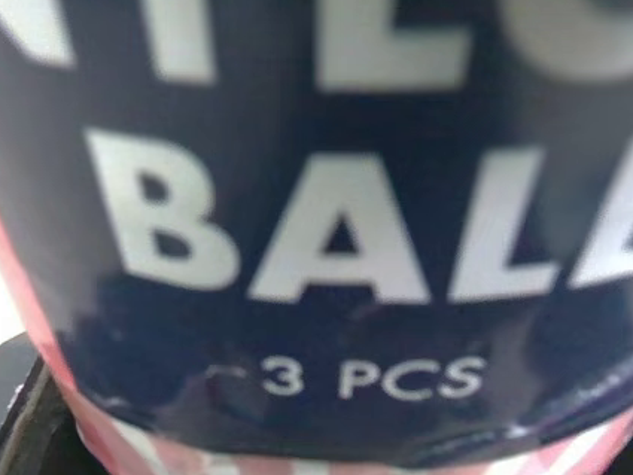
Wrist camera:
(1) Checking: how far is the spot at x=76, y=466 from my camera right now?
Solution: I'd estimate 6.2 cm.
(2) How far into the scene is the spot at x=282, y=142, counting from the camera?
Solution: 3.5 cm, roughly.
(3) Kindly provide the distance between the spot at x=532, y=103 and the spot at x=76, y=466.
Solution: Around 5.8 cm.
